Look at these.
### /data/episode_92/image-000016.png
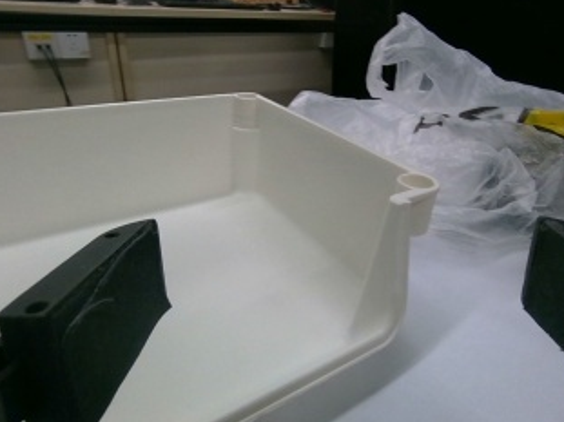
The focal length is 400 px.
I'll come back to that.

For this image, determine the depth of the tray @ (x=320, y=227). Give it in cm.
Close to 25.5 centimeters.
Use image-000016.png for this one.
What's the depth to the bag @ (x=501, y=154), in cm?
Roughly 25.8 centimeters.
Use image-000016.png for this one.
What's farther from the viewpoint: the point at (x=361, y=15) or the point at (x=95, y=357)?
The point at (x=361, y=15) sits farther back.
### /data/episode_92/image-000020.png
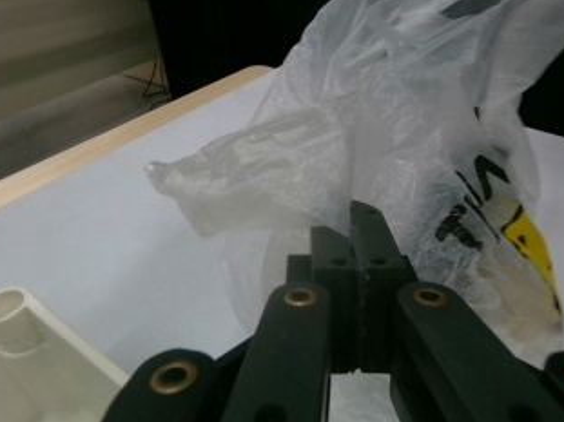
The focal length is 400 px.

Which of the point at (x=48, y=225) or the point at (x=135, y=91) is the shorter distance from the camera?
The point at (x=48, y=225), by the look of it.
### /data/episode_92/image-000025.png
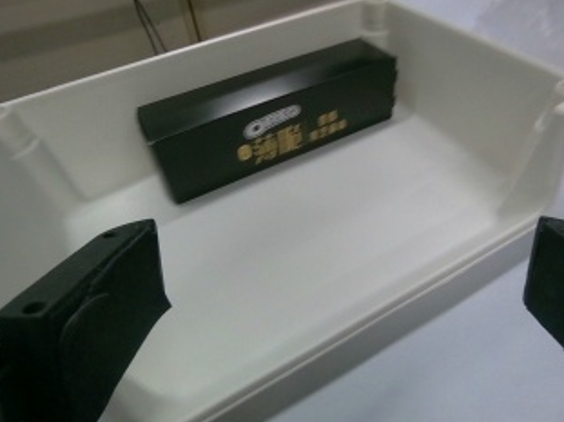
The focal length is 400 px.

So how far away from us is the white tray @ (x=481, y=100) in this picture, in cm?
25.0 centimeters from the camera.
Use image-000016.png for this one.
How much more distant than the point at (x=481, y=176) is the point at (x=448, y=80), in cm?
Looks like 10.5 centimeters.
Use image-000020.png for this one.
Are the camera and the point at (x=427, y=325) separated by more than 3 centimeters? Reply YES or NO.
YES
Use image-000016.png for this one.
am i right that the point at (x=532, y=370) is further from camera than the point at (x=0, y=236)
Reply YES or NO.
NO
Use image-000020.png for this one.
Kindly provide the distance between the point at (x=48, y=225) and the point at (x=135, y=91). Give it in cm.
It comes to 176.1 centimeters.
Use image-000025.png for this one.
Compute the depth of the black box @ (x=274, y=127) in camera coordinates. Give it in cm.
The black box @ (x=274, y=127) sits about 27.7 centimeters away.
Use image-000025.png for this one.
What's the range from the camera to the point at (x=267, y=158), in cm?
Depth: 29.0 centimeters.
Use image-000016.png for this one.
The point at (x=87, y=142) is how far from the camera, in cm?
Close to 26.4 centimeters.
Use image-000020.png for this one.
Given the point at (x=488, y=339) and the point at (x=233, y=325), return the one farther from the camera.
The point at (x=233, y=325) is more distant.
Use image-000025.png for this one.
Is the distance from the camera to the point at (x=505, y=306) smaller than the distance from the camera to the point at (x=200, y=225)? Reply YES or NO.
YES
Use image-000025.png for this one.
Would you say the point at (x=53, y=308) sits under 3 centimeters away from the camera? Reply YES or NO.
NO
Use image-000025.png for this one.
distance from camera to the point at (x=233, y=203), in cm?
Roughly 27.8 centimeters from the viewpoint.
